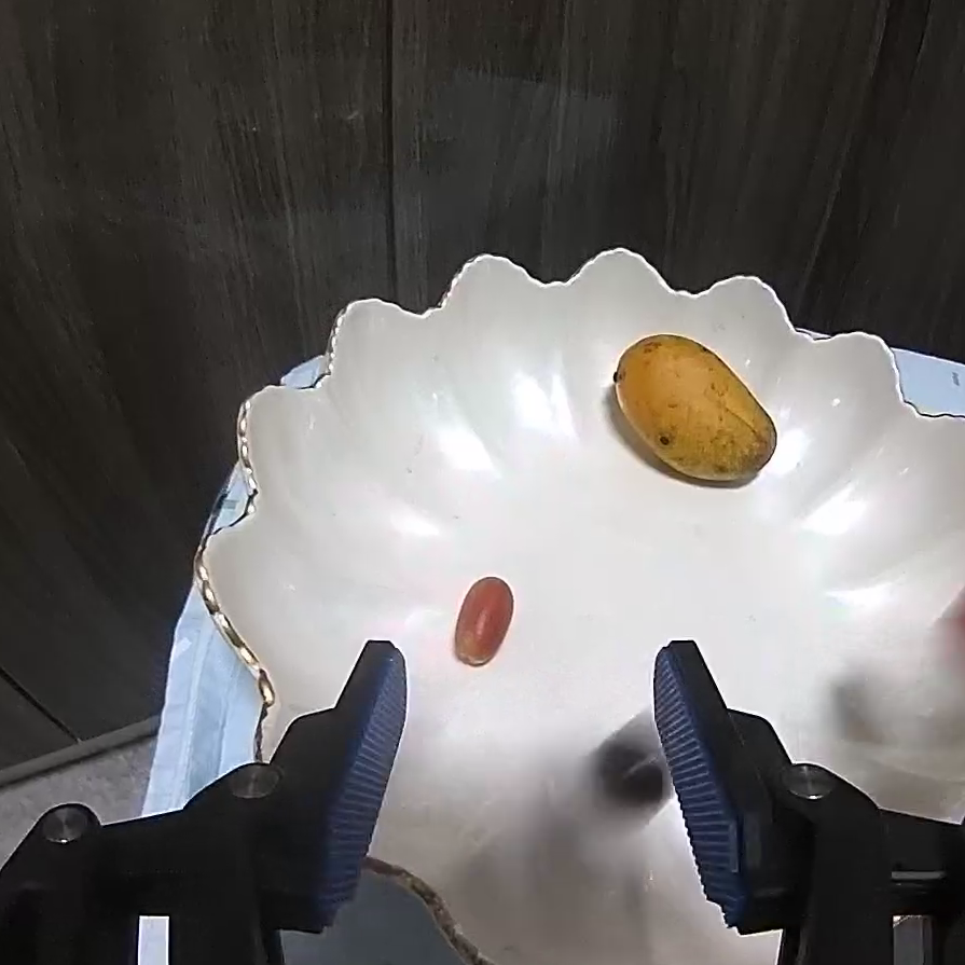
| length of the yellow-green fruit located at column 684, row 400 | 7 cm |
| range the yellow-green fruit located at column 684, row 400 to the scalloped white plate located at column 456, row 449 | 9 cm |
